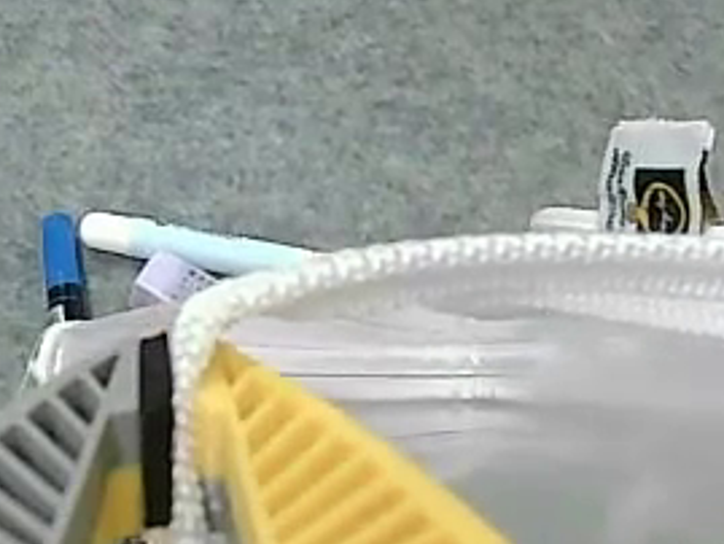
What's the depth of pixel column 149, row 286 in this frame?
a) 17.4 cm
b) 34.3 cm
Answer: b)
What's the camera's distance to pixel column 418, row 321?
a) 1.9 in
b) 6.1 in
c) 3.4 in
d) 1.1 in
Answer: b)
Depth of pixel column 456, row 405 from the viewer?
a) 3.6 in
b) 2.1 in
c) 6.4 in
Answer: c)
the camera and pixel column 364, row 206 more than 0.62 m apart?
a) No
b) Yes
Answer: a)
